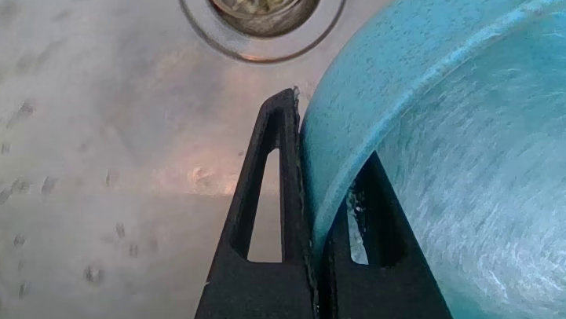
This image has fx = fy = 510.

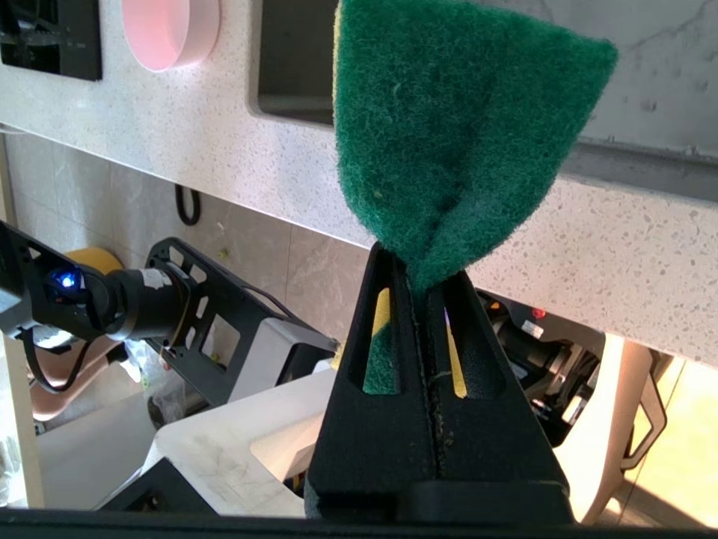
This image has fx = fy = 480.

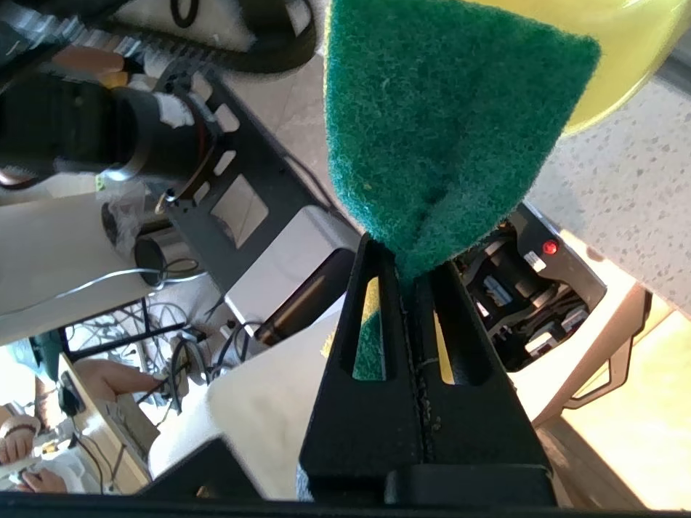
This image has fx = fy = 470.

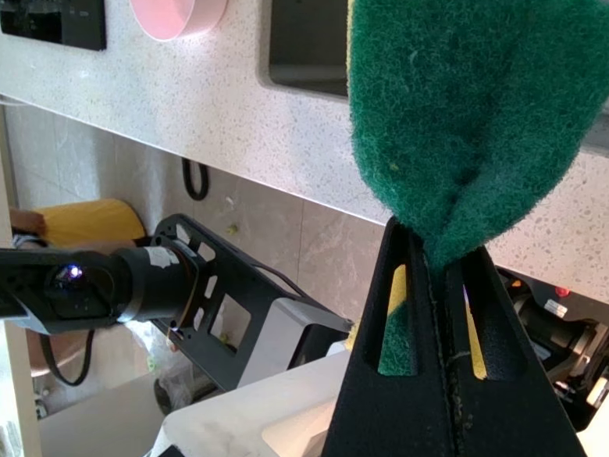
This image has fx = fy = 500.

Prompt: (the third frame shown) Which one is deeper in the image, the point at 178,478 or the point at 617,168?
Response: The point at 617,168.

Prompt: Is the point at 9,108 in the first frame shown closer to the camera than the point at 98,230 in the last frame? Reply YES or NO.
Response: YES.

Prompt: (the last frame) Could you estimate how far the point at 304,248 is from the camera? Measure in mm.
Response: About 1783 millimeters.

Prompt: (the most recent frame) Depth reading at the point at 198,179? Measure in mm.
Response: About 2129 millimeters.

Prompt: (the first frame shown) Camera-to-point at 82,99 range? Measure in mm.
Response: About 305 millimeters.

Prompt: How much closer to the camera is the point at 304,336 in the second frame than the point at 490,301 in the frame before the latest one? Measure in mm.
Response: 459 millimeters.

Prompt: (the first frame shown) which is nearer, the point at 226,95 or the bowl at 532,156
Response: The bowl at 532,156.

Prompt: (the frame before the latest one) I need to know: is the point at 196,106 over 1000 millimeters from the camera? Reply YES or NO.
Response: NO.

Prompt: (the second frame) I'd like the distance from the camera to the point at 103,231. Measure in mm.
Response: About 2530 millimeters.

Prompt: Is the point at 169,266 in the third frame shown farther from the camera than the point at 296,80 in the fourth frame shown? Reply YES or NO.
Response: YES.

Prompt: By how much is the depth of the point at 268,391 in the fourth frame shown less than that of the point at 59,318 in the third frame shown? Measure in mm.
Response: 1238 millimeters.

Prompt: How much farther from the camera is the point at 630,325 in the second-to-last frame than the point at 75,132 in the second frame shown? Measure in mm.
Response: 142 millimeters.

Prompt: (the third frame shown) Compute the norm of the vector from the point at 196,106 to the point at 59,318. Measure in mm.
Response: About 1458 millimeters.

